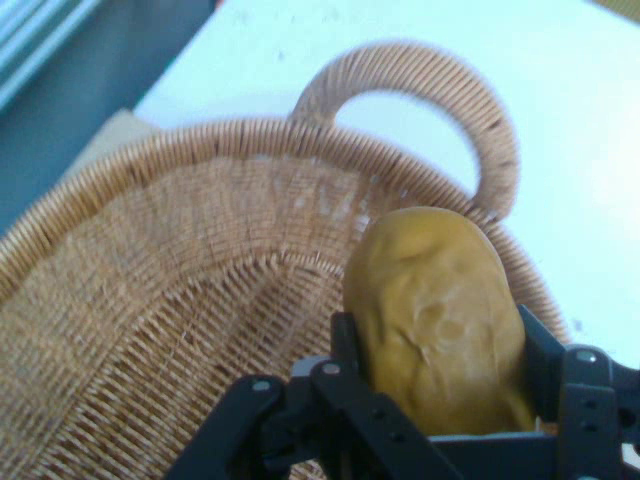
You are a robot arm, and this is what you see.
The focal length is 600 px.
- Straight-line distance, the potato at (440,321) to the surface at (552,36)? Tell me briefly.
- About 32.1 cm.
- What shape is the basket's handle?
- The basket's handle is a curved arch.
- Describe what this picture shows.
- A black gripper holds a lumpy yellowish-brown object that looks like a potato over a woven basket on a white surface.
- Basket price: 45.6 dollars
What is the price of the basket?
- The basket's price is 45.6 dollars.
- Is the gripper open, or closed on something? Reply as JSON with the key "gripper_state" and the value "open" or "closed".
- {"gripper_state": "closed"}
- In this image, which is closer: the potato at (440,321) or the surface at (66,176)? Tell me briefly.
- The potato at (440,321), I think.
